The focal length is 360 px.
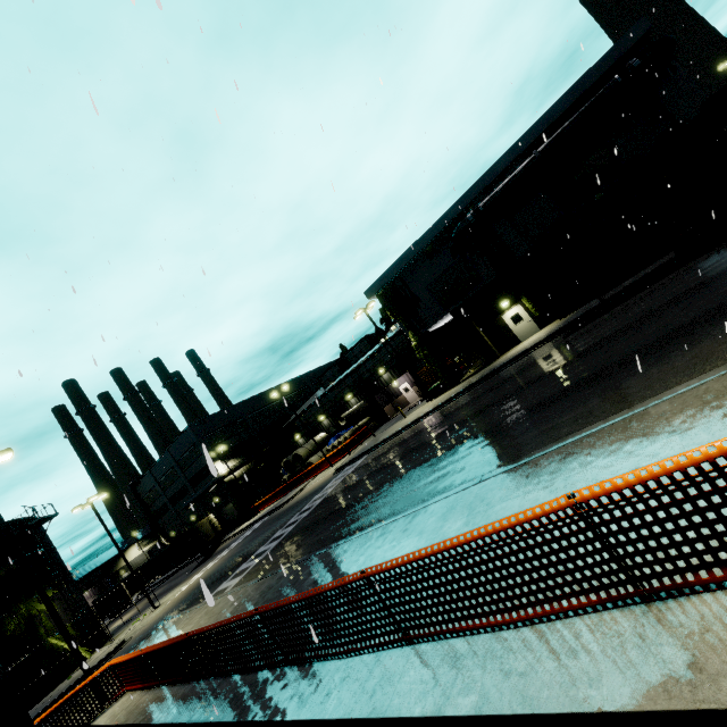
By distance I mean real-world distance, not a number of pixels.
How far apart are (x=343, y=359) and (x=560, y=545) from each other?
45.9m

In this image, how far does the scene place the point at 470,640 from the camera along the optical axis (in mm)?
4273

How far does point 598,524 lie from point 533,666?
151 centimetres

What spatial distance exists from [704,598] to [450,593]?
2.40m

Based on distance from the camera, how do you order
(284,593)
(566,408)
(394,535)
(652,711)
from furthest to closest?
(284,593)
(566,408)
(394,535)
(652,711)

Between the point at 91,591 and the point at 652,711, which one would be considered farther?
the point at 91,591

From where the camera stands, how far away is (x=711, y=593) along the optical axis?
3.02m

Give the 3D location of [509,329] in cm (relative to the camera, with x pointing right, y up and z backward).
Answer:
(1067, 245, -2656)

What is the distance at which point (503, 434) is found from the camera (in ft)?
36.8

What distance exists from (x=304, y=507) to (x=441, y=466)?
16.2 metres

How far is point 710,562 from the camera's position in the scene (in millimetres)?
3016

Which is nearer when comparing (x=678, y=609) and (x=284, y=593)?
(x=678, y=609)

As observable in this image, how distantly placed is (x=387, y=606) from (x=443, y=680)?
1.10 meters

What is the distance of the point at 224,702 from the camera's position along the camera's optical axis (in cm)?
688

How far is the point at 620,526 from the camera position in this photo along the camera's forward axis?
3.29 m

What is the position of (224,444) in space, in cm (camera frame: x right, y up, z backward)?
(-1950, -1138, -5094)

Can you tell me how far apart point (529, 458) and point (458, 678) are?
4708 millimetres

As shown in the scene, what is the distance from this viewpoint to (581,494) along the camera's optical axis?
335 cm

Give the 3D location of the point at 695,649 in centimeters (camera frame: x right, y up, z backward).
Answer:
(250, -215, -274)

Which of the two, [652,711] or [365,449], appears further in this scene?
[365,449]

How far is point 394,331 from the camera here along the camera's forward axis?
43406mm

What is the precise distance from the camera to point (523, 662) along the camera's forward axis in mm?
3572

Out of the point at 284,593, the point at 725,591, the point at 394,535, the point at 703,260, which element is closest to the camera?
the point at 725,591
